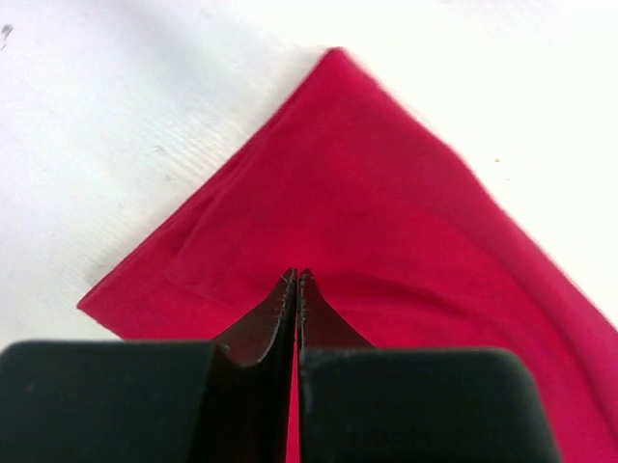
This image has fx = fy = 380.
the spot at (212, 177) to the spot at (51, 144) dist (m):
0.08
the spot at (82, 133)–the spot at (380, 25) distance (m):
0.14
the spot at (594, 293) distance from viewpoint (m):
0.19
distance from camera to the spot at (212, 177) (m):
0.18
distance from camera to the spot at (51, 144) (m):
0.18
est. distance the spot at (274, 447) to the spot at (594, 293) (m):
0.19
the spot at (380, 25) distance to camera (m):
0.15
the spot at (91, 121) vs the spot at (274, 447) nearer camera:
spot at (274, 447)
